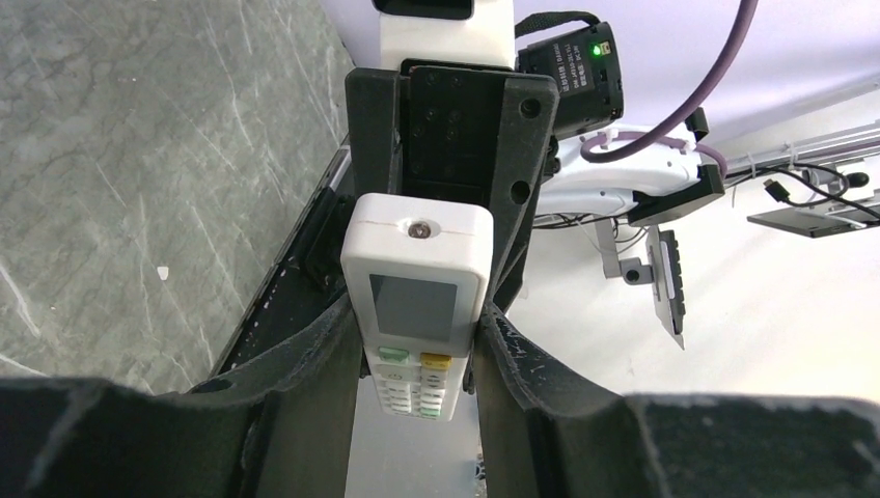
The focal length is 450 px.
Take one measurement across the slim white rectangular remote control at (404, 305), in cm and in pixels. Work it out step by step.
Real size ~ 3.4 cm
Endpoints: (351, 298), (479, 316)
Size in pixels = sqrt((479 - 351)**2 + (316 - 298)**2) = 129 px
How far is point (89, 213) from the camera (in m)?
0.274
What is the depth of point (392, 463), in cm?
51.7
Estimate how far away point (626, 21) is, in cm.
57.6
